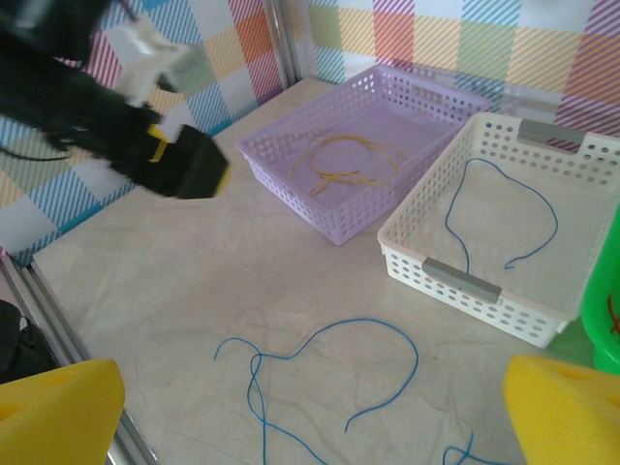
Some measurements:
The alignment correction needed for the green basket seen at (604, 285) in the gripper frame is 10.5 in to the right and 4.7 in down.
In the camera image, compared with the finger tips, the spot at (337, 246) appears higher.
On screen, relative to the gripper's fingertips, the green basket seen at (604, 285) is higher.
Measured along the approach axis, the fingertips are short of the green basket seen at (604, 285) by 8.6 in.
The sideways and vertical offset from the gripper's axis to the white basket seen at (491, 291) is 7.0 in to the right and 5.5 in down.
